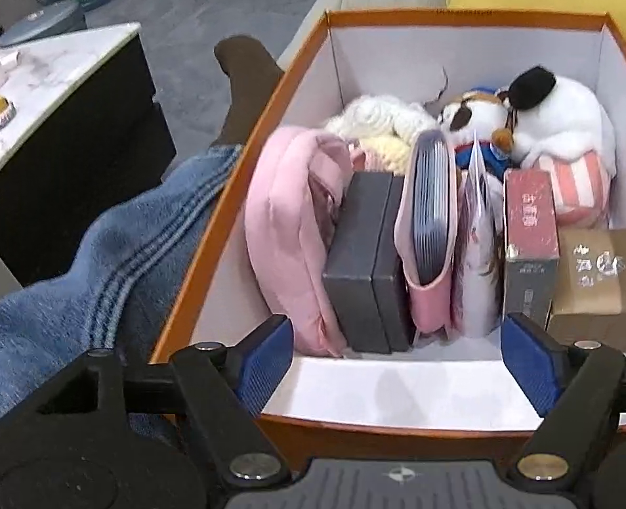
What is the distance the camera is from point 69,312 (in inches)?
7.44

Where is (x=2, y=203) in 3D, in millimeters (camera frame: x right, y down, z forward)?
(-427, -55, 568)

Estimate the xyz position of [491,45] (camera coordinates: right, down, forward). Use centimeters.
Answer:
(12.9, -15.4, 32.2)

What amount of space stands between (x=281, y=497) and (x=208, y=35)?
6.299ft

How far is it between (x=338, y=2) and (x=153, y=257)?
24.99 inches

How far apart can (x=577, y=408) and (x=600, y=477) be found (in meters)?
0.02

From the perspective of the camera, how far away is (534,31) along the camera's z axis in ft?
0.99

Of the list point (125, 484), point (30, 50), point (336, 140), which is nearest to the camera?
point (125, 484)

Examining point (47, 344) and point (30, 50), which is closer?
point (47, 344)

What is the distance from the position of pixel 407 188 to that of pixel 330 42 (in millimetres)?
184

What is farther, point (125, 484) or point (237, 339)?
point (237, 339)

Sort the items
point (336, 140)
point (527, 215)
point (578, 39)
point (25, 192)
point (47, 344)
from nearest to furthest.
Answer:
point (47, 344) < point (527, 215) < point (336, 140) < point (578, 39) < point (25, 192)

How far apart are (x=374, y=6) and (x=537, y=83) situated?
430 millimetres

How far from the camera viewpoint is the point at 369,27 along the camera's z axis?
339 mm

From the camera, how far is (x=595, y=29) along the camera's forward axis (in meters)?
0.29

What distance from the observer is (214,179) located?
12.07 inches

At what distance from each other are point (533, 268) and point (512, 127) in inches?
5.54

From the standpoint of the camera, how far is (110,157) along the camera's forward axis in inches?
31.17

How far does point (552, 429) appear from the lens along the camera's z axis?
6.6 centimetres

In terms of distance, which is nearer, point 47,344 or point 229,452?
point 229,452

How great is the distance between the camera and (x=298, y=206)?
0.22 meters

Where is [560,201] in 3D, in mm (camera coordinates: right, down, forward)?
(150, -30, 271)

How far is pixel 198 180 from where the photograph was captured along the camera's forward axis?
307 mm
